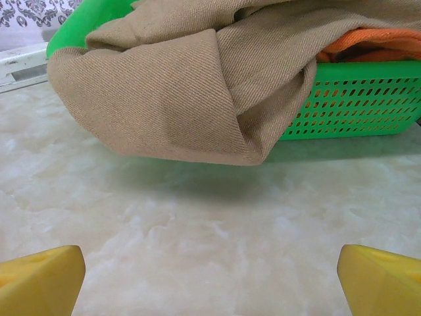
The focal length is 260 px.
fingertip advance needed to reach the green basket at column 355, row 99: 13.8 cm
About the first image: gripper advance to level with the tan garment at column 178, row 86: 7.3 cm
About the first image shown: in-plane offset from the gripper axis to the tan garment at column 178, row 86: left: 1.7 cm, up: 4.8 cm
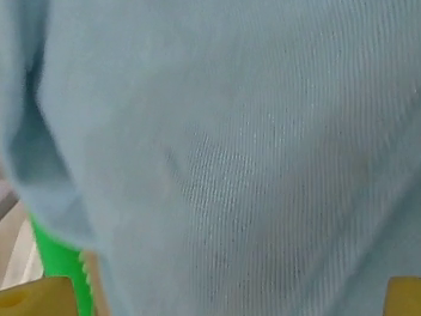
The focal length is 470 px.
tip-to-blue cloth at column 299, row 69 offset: right: 1.8 cm, up: 3.2 cm, forward: 4.6 cm
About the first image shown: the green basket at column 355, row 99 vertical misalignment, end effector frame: up: 2.7 cm
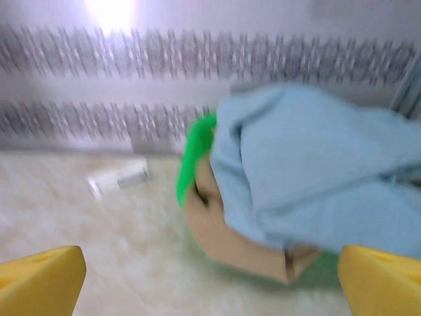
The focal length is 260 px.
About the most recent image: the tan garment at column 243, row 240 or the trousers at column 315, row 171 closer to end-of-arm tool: the tan garment
